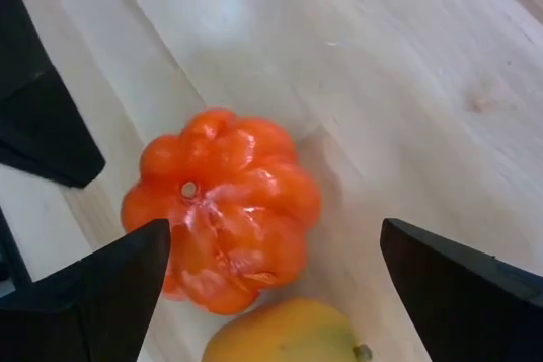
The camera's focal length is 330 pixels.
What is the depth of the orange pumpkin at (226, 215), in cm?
12.2
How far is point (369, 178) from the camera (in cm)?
15.0
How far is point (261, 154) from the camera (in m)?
0.12
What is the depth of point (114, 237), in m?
0.21
